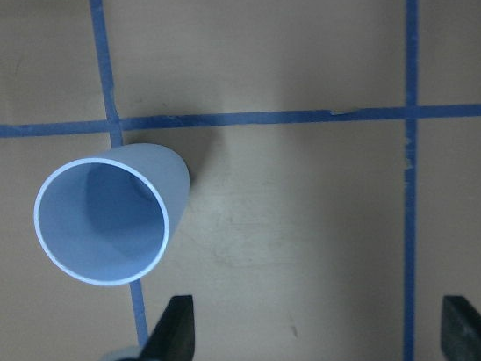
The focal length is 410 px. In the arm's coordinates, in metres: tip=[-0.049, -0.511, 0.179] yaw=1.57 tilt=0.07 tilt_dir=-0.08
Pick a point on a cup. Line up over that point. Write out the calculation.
Cup: at (108, 211)
Where the gripper would land: (300, 189)
Offset right in the picture ≈ -0.146 m
Offset up in the picture ≈ -0.005 m
Picture right, in the arm's axes = (cos(yaw), sin(yaw)) = (cos(1.57), sin(1.57)) = (0.001, 1.000)
Picture up, in the arm's axes = (-sin(yaw), cos(yaw)) = (-1.000, 0.001)
Move = offset right × picture right + offset up × picture up = -0.146 × (0.001, 1.000) + (-0.005) × (-1.000, 0.001) = (0.005, -0.146) m
New position = tip + move = (-0.049, -0.511) + (0.005, -0.146) = (-0.044, -0.657) m
Distance to move = √(0.005² + (-0.146)²) = 0.146 m
Lined up before the move (within 0.02 m)? 0.146 ≥ 0.02, so no
